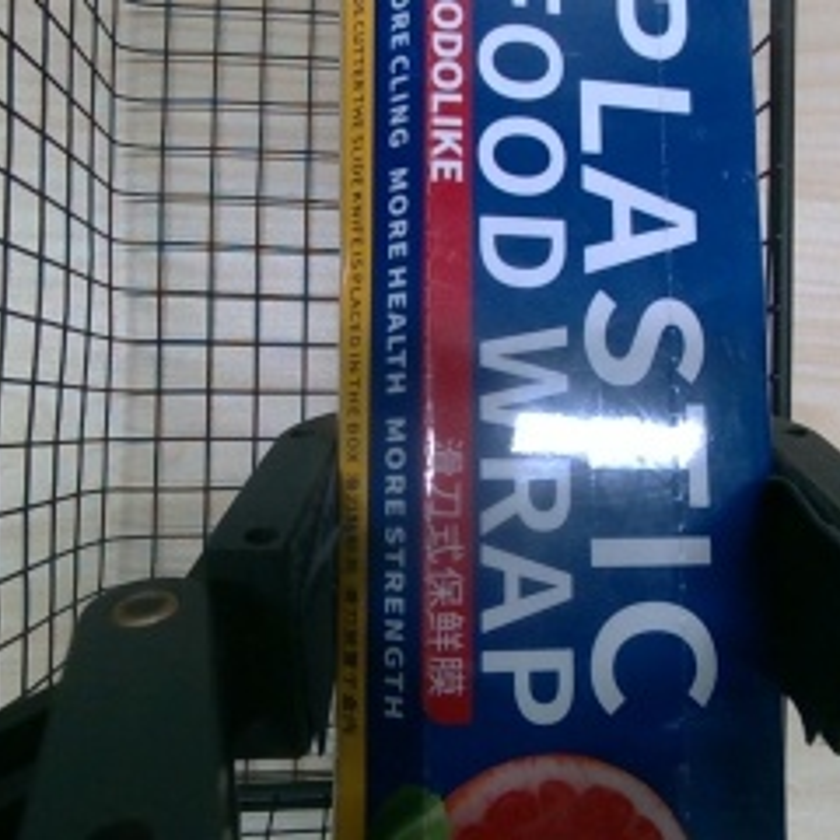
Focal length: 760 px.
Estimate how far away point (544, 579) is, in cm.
7.7
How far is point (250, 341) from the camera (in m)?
0.206
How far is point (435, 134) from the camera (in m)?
0.083
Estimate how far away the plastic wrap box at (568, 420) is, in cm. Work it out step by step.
Actual size ≈ 4.6 cm
Edges: (344, 420), (768, 420)
Size in the image = 768 - 344 = 424 px
Distance = focal length · actual size / size in the image = 760 · 4.6 / 424 = 8.2 cm
